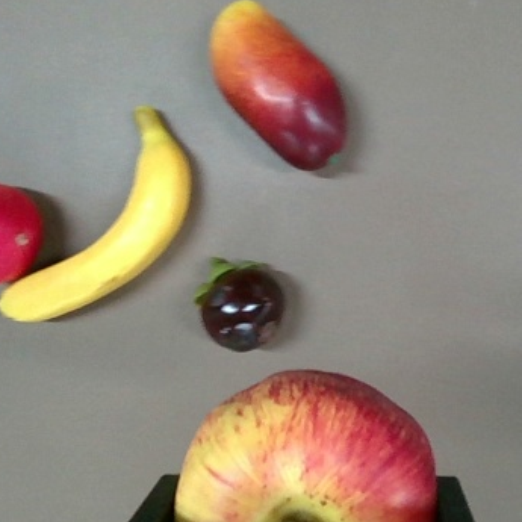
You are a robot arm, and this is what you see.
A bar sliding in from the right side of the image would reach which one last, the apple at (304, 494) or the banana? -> the banana
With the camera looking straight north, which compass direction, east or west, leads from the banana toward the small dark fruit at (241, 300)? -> east
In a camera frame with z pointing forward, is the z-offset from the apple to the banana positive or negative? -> positive
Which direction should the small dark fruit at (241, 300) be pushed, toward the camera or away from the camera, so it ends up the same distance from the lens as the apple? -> toward the camera
